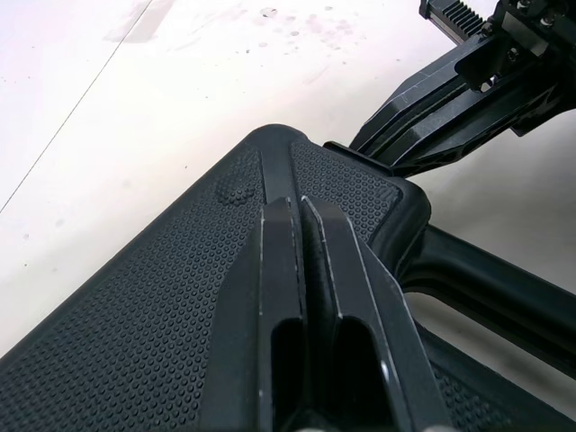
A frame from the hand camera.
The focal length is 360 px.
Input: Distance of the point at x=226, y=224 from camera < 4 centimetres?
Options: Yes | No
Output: No
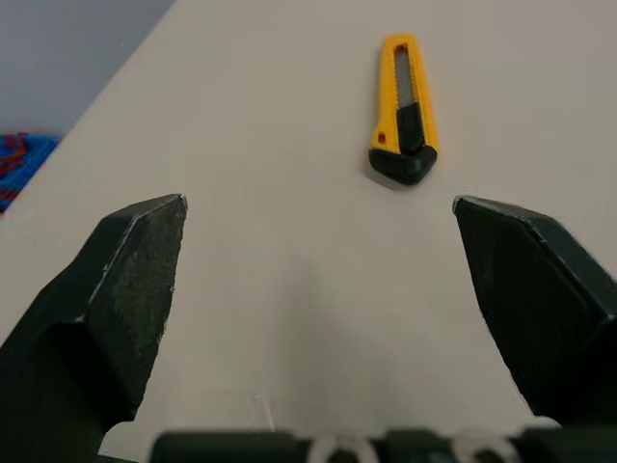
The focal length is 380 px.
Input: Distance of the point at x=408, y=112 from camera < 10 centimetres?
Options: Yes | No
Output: No
